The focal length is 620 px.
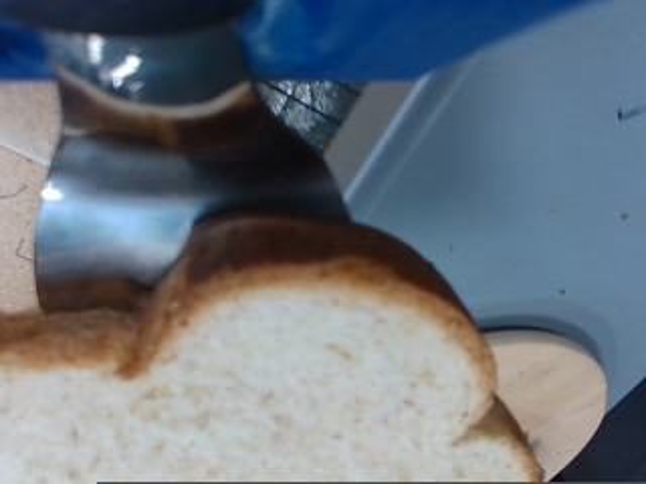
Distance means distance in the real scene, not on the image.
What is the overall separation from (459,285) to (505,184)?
4.6 centimetres

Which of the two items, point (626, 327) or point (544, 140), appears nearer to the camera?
point (544, 140)

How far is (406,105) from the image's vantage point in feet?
0.672

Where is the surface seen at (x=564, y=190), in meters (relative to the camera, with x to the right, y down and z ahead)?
(0.086, -0.018, 0.229)

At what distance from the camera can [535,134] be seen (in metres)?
0.215

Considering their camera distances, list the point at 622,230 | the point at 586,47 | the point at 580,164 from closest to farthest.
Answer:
the point at 586,47 → the point at 580,164 → the point at 622,230

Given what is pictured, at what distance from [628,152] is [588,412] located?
0.123 m

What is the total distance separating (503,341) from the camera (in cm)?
24.8

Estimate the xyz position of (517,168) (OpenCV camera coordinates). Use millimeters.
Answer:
(66, -25, 221)

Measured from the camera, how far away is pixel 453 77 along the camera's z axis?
0.200 meters

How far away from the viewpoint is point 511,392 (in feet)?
0.860

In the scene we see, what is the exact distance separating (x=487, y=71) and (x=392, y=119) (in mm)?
34

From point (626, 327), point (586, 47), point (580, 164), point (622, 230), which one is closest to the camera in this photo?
point (586, 47)

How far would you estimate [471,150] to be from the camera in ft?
0.704

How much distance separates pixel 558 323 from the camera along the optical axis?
26.8 cm

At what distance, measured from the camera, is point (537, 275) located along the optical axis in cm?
25.1

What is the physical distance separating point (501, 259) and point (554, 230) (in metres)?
0.022

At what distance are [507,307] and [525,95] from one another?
0.303 feet

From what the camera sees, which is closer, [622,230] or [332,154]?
[332,154]

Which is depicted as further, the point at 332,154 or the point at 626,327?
the point at 626,327

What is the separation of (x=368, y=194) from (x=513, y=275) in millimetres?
74

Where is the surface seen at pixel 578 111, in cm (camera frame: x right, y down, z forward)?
(8.4, -4.4, 21.2)

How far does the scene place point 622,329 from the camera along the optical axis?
0.276m
